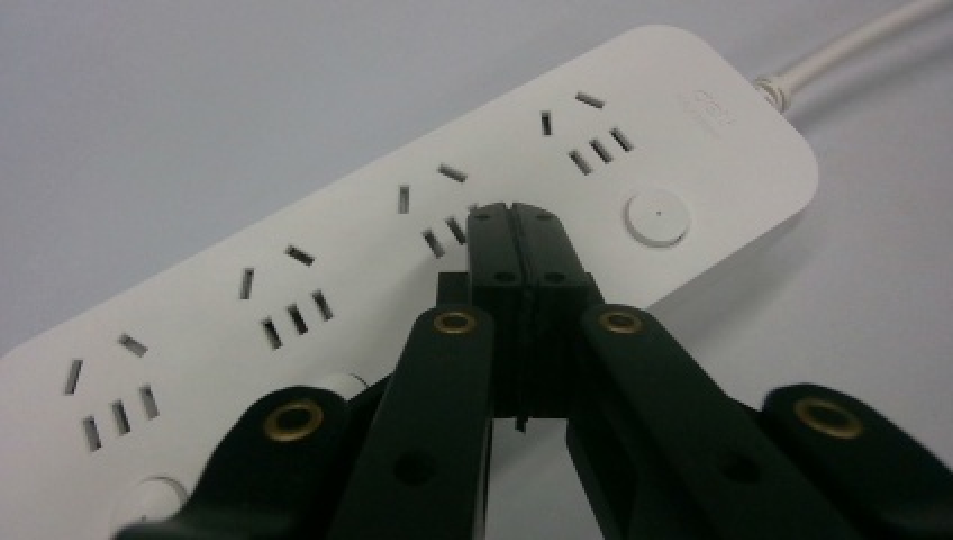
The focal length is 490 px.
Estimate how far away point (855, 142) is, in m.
0.158
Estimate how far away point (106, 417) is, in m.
0.105
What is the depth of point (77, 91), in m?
0.183
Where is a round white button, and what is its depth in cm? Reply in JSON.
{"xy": [655, 214], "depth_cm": 11.7}
